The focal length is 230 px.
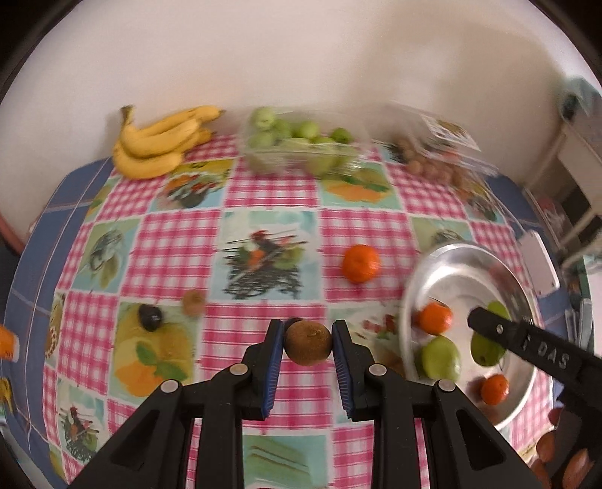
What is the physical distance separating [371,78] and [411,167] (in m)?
0.177

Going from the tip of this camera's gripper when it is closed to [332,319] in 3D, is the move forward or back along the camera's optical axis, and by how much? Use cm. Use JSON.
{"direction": "forward", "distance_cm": 9.1}

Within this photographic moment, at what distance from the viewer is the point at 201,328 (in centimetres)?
20.8

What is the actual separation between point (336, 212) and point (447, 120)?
0.315 meters

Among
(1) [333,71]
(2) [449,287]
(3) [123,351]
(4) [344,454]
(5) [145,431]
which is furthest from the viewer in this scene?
(1) [333,71]

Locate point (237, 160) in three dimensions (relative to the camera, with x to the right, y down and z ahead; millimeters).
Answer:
(-108, -169, 336)

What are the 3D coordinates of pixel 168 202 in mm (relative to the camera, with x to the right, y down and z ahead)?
(-194, -88, 279)

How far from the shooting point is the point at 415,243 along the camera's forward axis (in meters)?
0.271

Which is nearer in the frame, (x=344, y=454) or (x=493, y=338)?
(x=493, y=338)

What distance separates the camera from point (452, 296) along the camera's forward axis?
0.239 meters

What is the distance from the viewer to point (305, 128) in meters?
0.322

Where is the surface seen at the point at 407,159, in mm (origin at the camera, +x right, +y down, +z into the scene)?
(180, -185, 348)

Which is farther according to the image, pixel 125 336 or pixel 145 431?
pixel 125 336

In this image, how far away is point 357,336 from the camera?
0.214m

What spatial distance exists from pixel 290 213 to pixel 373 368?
231mm

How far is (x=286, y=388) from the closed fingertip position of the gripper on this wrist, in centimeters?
9.7

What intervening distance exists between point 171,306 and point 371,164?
355mm

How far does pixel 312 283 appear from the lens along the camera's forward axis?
23.9 cm

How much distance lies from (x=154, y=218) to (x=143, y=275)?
8.6 cm

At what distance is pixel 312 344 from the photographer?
108 mm

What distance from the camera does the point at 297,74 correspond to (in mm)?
289

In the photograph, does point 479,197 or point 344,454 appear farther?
point 479,197

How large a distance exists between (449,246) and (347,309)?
5.66 inches

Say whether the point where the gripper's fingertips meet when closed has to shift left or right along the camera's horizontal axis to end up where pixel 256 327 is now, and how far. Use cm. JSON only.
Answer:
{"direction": "left", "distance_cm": 4.7}

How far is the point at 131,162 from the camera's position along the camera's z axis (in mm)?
287

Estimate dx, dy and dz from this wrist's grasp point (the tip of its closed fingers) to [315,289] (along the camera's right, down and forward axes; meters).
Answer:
(0.011, -0.010, 0.106)

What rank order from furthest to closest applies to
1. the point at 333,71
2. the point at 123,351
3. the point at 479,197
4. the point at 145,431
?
the point at 479,197, the point at 333,71, the point at 123,351, the point at 145,431
